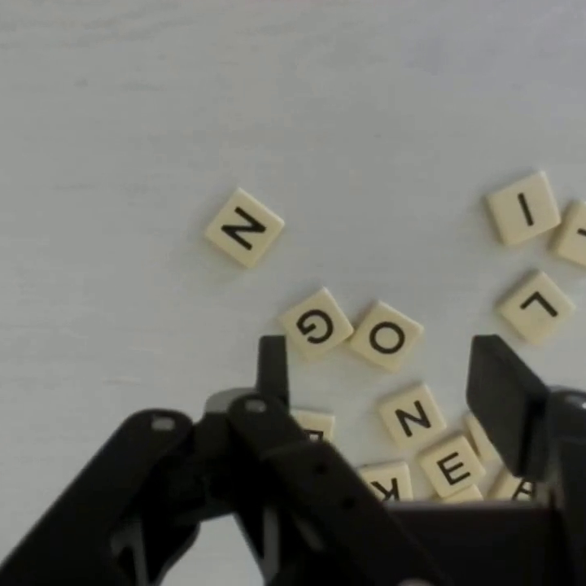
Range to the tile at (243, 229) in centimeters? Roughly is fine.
19 cm
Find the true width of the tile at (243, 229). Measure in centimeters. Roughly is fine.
2 cm
